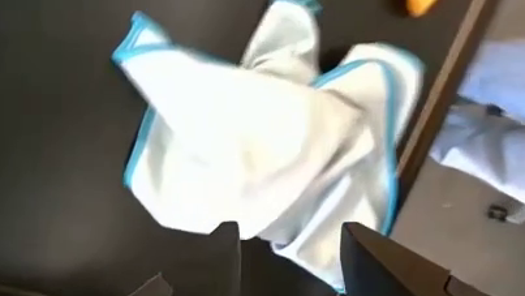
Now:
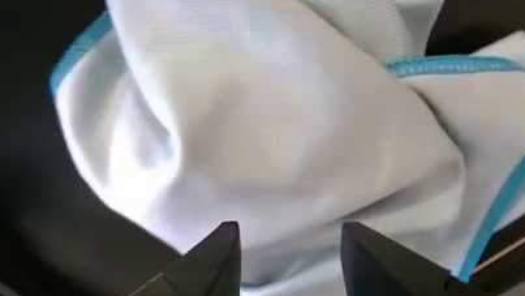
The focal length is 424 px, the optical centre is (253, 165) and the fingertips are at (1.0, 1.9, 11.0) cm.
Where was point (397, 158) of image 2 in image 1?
[335, 127]
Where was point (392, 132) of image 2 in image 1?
[328, 116]
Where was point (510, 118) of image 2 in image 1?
[372, 86]
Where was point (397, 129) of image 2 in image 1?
[329, 114]
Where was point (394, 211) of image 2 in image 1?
[344, 156]
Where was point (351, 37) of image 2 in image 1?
[288, 79]
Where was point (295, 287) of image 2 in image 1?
[311, 232]
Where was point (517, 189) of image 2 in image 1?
[393, 120]
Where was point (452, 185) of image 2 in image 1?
[363, 130]
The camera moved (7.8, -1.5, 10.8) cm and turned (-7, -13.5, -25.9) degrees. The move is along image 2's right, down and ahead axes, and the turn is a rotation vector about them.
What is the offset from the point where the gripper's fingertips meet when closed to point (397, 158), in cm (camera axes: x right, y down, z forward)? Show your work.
In image 1: (335, 127)
Lens distortion: small
Corrected for the turn = (335, 127) rotated by (7, 13.5, 25.9) degrees = (466, 138)
Parallax in x = 466 - 397 = 69 px
Pixels from centre = 466 - 253 = 213 px
Depth = (focal length * move right - pixels from centre * move ahead) / parallax = (424 * 7.8 - 213 * 10.8) / 69 = (3307.2 - 2300.4) / 69 = 1006.8 / 69 = 14.6 cm
Right of the camera = (x - centre x) * depth / focal length = (397 - 253) * 14.6 / 424 = 5.0 cm
Down from the camera = (y - centre y) * depth / focal length = (158 - 165) * 14.6 / 424 = -0.2 cm
From the fingertips = (right, down, depth) - fingertips = (5.0, -0.2, 14.6) - (1.0, 1.9, 11.0) = (4.0, -2.1, 3.6) cm
Between the fingers? no
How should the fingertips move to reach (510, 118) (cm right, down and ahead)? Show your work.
In image 1: (372, 86)
Lens distortion: small
Corrected for the turn = (372, 86) rotated by (7, 13.5, 25.9) degrees = (530, 114)
Parallax in x = 530 - 510 = 20 px
Pixels from centre = 530 - 253 = 277 px
Depth = (focal length * move right - pixels from centre * move ahead) / parallax = (424 * 7.8 - 277 * 10.8) / 20 = (3307.2 - 2991.6) / 20 = 315.6 / 20 = 15.8 cm
Right of the camera = (x - centre x) * depth / focal length = (510 - 253) * 15.8 / 424 = 9.6 cm
Down from the camera = (y - centre y) * depth / focal length = (118 - 165) * 15.8 / 424 = -1.8 cm
From the fingertips = (right, down, depth) - fingertips = (9.6, -1.8, 15.8) - (1.0, 1.9, 11.0) = (8.6, -3.7, 4.8) cm
Between the fingers? no
